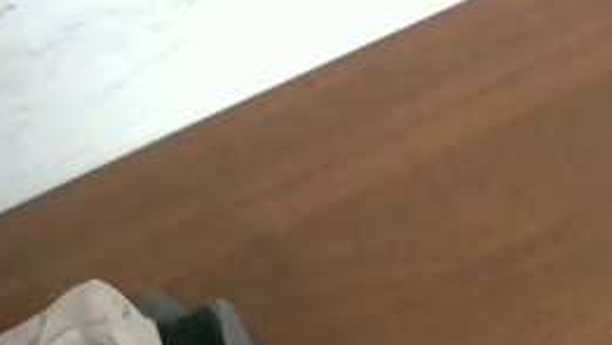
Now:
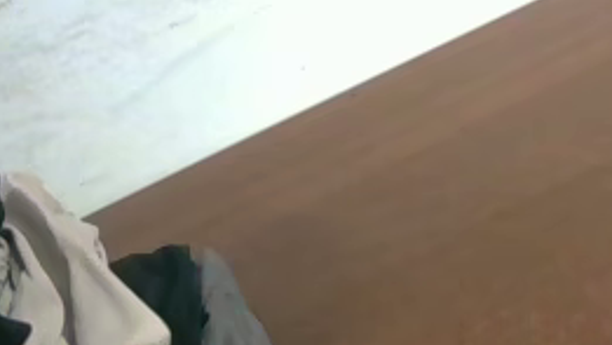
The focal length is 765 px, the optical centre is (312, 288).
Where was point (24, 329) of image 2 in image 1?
out of view
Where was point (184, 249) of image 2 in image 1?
[210, 312]
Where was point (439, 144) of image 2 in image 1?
[393, 179]
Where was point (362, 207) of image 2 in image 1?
[332, 241]
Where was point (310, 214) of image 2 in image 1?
[287, 239]
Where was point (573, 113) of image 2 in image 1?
[502, 172]
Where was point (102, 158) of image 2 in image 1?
[79, 138]
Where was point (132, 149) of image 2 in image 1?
[108, 130]
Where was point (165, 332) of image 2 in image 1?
out of view
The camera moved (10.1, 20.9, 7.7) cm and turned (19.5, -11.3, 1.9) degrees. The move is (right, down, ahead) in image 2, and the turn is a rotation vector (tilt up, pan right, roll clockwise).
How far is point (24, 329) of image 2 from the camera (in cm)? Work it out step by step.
Match in image 1: out of view, so can't triangulate
Depth by eye ≈ 23.0 cm
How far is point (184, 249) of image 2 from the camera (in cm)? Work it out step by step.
Match in image 1: (210, 312)
Lens distortion: small
With the camera's turn undone = (210, 312) rotated by (-19.5, 11.3, -1.9) degrees = (367, 587)
Shift in y = 587 - 249 = 338 px
Pixels from centre = 587 - 288 = 299 px
Depth = (focal length × move down - pixels from centre × move ahead) / shift = (765 × 20.9 - 299 × 7.7) / 338 = (15988.5 - 2302.3) / 338 = 13686.2 / 338 = 40.5 cm
